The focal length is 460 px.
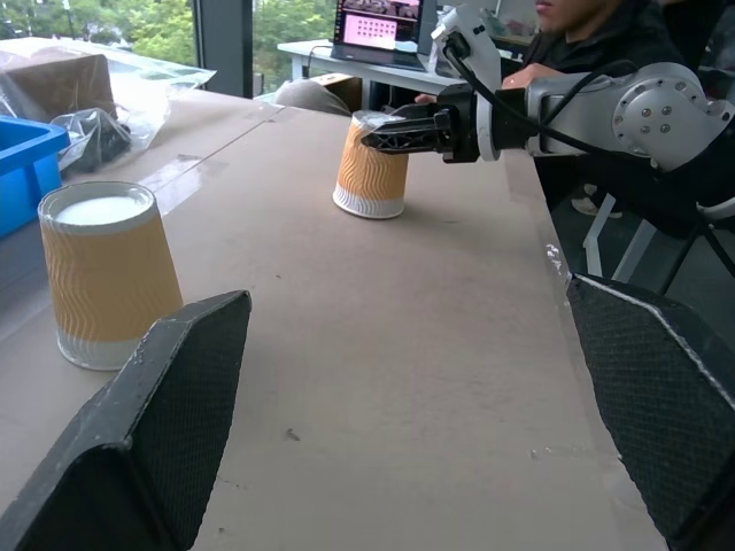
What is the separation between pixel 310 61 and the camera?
1422 millimetres

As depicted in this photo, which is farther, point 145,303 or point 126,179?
point 126,179

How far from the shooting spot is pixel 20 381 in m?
0.23

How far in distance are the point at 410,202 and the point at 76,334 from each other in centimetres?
33.0

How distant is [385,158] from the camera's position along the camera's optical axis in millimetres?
408

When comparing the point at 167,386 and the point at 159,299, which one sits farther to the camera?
the point at 159,299

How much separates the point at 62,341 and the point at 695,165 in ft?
1.38

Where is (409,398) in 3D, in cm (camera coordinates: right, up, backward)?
(2.3, -6.8, -25.7)

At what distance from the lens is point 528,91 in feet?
1.10

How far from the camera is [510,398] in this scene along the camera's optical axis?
0.27 meters

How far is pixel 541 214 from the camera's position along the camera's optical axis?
0.50m

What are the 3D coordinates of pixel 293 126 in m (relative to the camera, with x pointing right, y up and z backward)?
(-0.108, 0.216, -0.646)

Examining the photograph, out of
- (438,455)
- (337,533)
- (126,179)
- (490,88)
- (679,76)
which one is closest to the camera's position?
(337,533)

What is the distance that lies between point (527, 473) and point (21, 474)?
9.12 inches

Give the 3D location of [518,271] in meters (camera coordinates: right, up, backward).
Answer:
(0.129, 0.006, -0.393)

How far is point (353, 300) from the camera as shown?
12.87 inches

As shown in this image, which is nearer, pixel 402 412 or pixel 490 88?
pixel 402 412

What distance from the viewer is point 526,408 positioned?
0.861 ft

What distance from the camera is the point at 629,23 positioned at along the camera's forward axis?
2.679ft

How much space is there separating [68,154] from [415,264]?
328 mm

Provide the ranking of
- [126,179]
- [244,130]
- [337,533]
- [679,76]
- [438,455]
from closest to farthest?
[337,533] < [438,455] < [679,76] < [126,179] < [244,130]

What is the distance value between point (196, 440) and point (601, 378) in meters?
0.07

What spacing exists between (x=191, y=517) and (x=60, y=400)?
0.20 m
